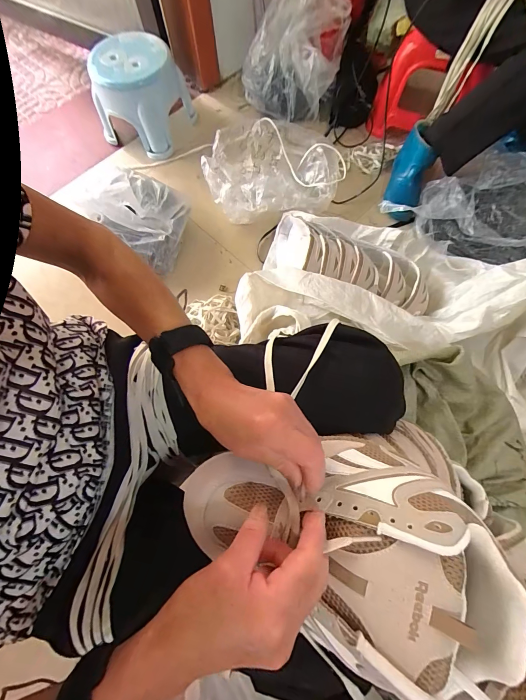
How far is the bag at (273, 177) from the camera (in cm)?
93.2
